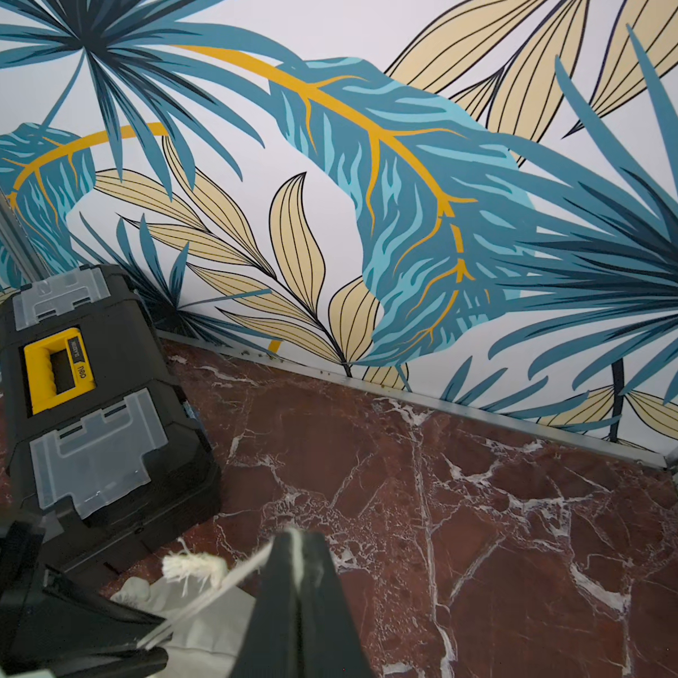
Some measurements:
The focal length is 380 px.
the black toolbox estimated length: 414 mm
